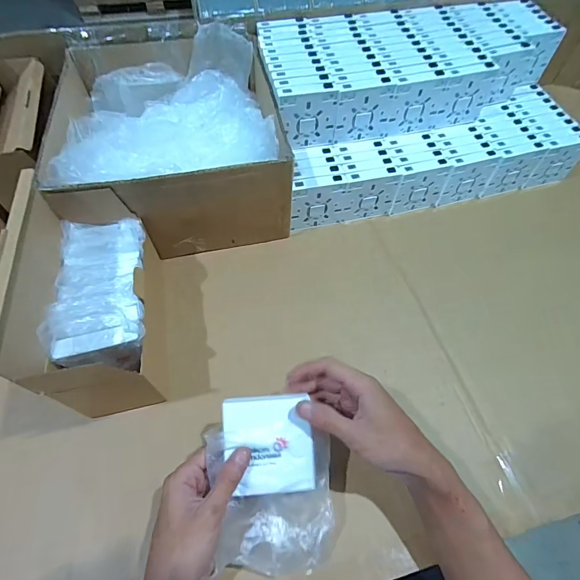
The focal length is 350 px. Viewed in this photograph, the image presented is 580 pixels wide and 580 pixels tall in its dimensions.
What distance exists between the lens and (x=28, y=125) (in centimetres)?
48.8

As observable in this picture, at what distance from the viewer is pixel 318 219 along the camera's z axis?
22.78 inches

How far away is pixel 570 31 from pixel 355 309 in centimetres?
81.4

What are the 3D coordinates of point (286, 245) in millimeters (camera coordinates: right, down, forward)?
(-6, -71, 562)

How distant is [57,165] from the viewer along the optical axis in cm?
44.6

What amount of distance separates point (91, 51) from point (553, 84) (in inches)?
39.16

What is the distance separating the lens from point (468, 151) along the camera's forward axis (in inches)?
22.48

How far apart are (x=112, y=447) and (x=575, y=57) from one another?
1.161 metres

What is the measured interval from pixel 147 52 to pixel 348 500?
717 mm

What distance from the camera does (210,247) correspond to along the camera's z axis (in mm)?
550

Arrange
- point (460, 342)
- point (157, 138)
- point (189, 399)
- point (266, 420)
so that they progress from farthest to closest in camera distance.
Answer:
point (157, 138)
point (460, 342)
point (189, 399)
point (266, 420)

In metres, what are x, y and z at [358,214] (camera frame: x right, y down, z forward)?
(0.115, -0.126, 0.594)

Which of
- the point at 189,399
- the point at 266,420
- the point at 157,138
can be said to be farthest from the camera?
the point at 157,138

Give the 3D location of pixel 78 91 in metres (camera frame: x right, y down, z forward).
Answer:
(-0.337, -0.317, 0.566)

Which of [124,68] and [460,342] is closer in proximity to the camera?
[460,342]

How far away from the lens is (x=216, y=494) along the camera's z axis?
1.000 ft

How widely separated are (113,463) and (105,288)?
197 millimetres

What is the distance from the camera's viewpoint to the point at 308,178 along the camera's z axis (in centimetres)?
52.7

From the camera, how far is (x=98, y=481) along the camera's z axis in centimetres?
39.1

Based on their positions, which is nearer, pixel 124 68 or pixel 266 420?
pixel 266 420

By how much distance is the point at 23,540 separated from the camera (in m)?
0.360

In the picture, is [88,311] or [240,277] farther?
[240,277]

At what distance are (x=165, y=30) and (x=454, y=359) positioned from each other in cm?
66.8
